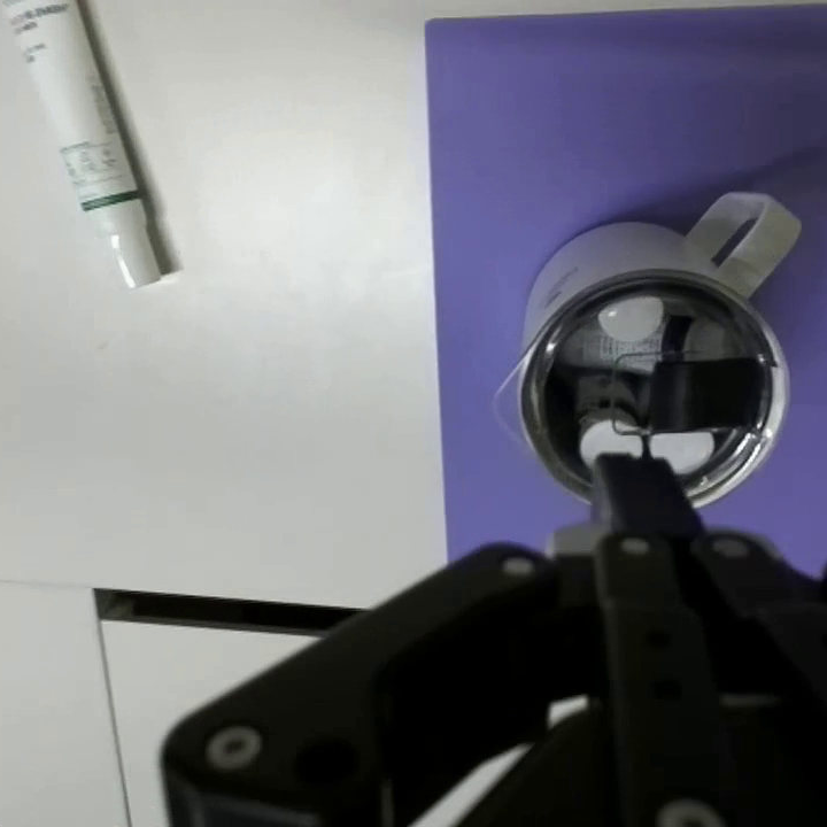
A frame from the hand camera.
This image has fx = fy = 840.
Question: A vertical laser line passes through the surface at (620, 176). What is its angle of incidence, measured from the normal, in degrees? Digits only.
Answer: 0

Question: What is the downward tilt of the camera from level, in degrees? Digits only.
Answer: 67

